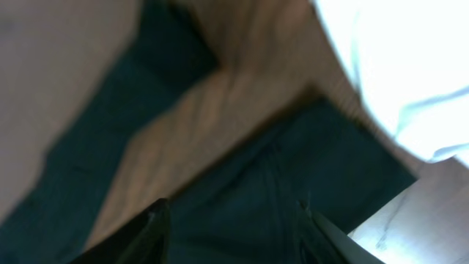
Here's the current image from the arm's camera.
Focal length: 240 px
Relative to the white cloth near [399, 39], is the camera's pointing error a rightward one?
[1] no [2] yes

[1]

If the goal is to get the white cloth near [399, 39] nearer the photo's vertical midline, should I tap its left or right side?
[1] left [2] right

[2]

